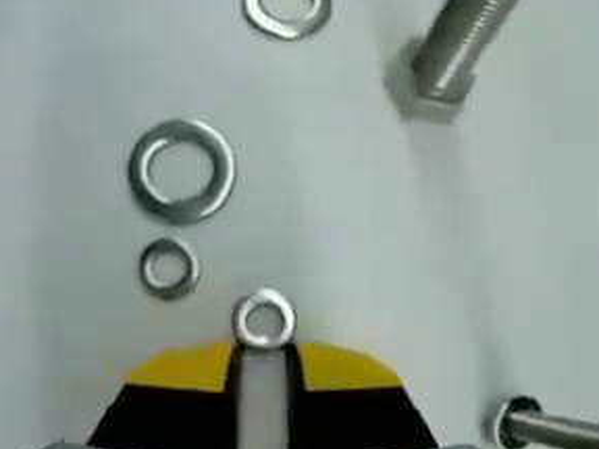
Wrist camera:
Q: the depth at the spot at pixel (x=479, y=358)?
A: 136 mm
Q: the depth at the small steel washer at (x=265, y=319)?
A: 133 mm
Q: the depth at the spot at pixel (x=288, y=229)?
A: 140 mm
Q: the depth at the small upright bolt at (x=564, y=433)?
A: 99 mm
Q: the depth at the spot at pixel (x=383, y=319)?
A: 137 mm
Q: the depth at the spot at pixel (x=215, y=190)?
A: 140 mm
